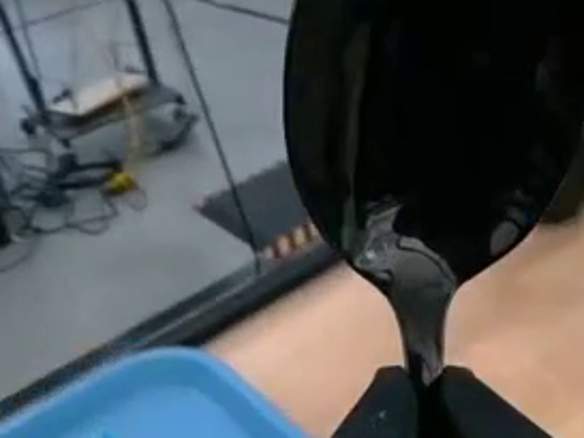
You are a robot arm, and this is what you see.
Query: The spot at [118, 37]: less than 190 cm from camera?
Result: no
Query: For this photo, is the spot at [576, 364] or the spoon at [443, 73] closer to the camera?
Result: the spoon at [443, 73]
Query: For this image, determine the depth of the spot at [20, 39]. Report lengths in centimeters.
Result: approximately 323 cm
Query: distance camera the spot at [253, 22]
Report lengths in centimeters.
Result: approximately 428 cm
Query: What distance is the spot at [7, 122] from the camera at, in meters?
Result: approximately 3.21 m
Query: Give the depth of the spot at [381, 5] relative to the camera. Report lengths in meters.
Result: approximately 0.10 m
